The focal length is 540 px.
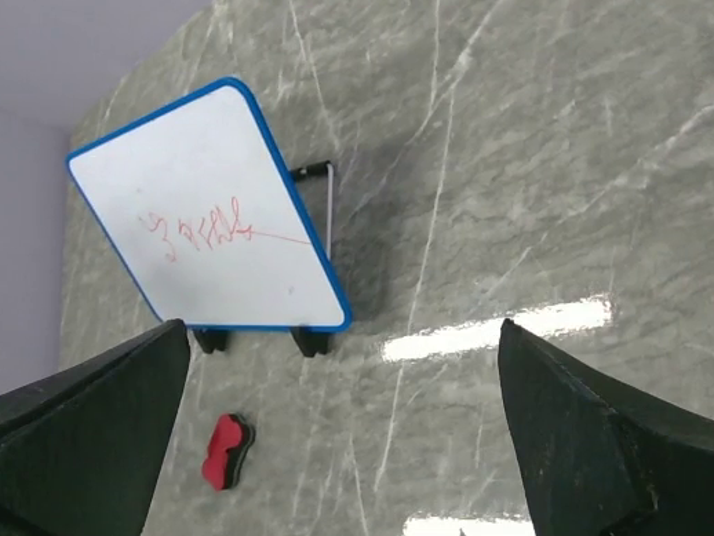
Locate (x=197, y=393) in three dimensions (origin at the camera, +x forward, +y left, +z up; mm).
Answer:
(596, 175, -138)

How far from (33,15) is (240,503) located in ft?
2.198

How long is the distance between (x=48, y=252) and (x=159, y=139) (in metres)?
0.574

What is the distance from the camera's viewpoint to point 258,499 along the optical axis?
513 mm

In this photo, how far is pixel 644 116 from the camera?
1.122 feet

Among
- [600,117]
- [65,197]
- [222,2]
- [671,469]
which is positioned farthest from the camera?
[65,197]

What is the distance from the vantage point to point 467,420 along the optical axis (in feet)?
1.273

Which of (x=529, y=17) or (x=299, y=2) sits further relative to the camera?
(x=299, y=2)

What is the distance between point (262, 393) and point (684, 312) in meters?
0.370

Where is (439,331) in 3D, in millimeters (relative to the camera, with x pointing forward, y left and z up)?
(414, -63, -49)

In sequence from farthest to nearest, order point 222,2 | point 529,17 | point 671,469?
1. point 222,2
2. point 529,17
3. point 671,469

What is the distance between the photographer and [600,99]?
36.1cm

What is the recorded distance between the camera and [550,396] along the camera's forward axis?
0.105m

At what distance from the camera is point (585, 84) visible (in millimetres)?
370

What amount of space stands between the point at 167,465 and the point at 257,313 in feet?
0.820

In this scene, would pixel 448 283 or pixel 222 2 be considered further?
pixel 222 2

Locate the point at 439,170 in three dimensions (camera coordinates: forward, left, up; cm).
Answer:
(43.6, -6.6, 7.9)

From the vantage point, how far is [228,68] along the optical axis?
2.146ft

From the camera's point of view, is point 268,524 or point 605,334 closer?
point 605,334

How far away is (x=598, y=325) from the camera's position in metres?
0.341

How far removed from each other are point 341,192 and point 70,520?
42.8cm

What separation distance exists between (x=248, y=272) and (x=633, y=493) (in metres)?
0.419

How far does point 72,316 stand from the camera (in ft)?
2.718
